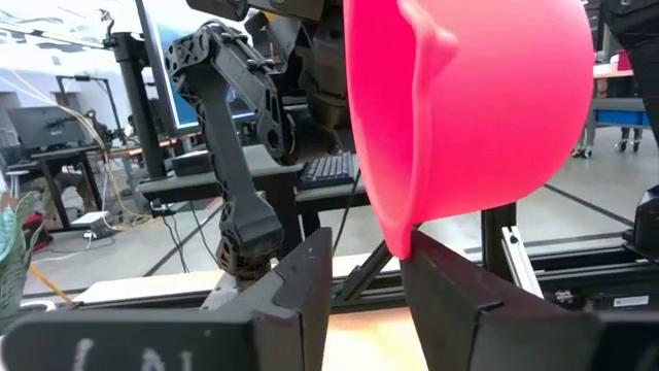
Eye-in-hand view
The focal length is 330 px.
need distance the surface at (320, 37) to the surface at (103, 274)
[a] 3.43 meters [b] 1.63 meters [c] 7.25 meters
[a]
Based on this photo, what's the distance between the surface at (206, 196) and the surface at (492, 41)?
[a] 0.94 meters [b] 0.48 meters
[a]
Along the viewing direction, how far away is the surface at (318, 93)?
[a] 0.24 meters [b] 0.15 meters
[a]
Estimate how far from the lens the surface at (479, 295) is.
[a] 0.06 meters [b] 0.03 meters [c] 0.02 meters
[a]
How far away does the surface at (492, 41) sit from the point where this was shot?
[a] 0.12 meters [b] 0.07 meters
[b]
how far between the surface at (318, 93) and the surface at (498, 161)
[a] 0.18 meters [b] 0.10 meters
[a]
